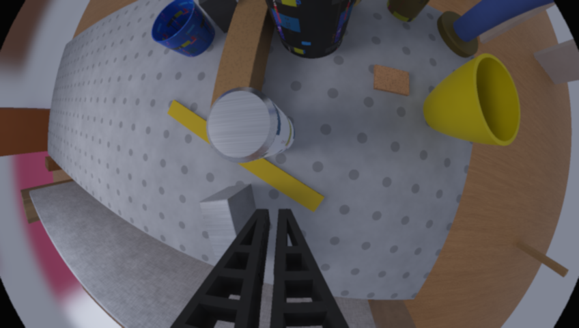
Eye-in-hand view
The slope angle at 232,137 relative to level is 0°.
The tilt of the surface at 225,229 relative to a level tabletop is 0°.
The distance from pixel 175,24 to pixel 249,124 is 28 cm.
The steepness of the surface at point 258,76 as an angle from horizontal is 90°.
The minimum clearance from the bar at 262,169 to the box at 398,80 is 16 cm.
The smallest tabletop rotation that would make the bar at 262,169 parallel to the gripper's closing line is 33°.
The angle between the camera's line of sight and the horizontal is 81°.
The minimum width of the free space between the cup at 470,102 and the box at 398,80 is 3 cm.
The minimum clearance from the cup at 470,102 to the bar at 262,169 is 18 cm.
